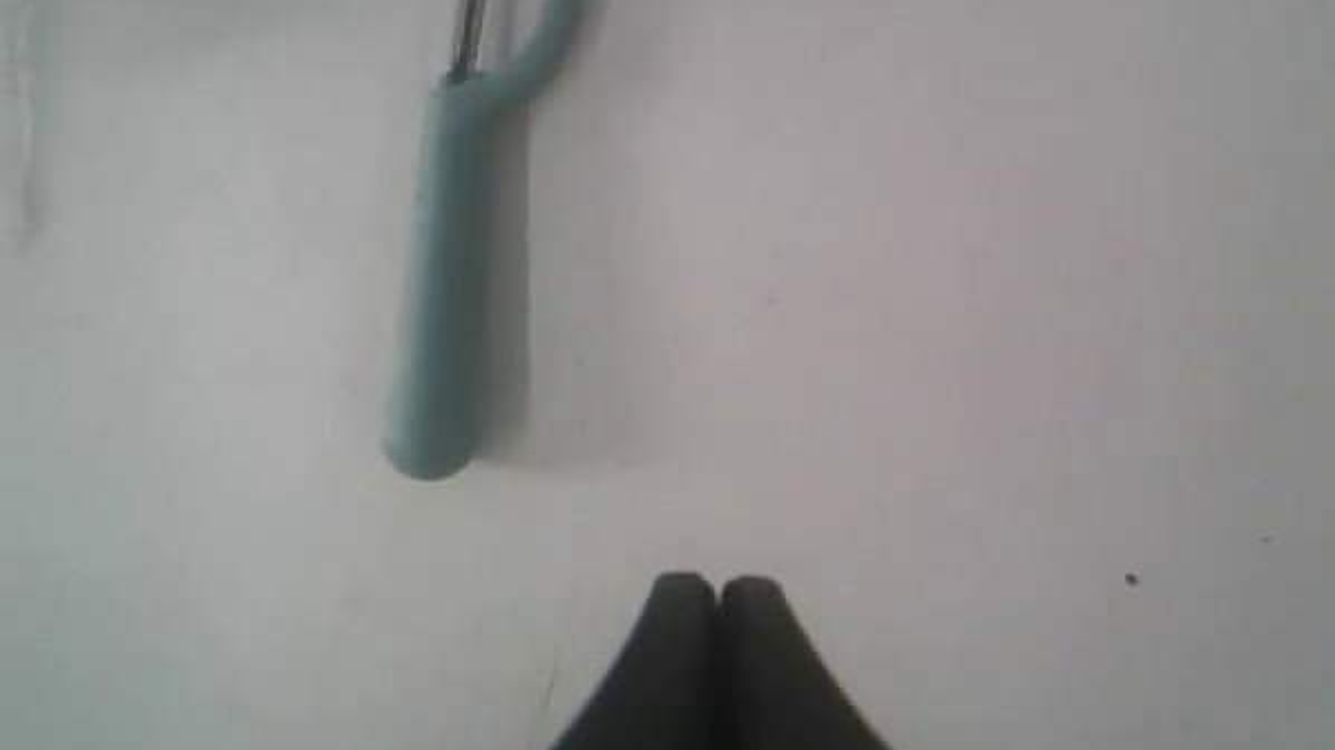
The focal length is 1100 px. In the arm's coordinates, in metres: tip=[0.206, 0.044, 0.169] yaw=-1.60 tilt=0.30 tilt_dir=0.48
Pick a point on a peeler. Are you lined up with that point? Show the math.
Peeler: at (474, 106)
Going straight down, the gripper lands at: (791, 434)
Offset right in the image ≈ -0.081 m
Offset up in the image ≈ 0.082 m
Image right, in the arm's axes = (cos(yaw), sin(yaw)) = (cos(-1.60), sin(-1.60)) = (-0.029, -1.000)
Image up, in the arm's axes = (-sin(yaw), cos(yaw)) = (1.000, -0.029)
Move = offset right × image right + offset up × image up = -0.081 × (-0.029, -1.000) + 0.082 × (1.000, -0.029) = (0.084, 0.079) m
New position = tip + move = (0.206, 0.044) + (0.084, 0.079) = (0.290, 0.123) m
Distance to move = √(0.084² + 0.079²) = 0.115 m
Lined up (within 0.02 m)? 0.115 ≥ 0.02, so no
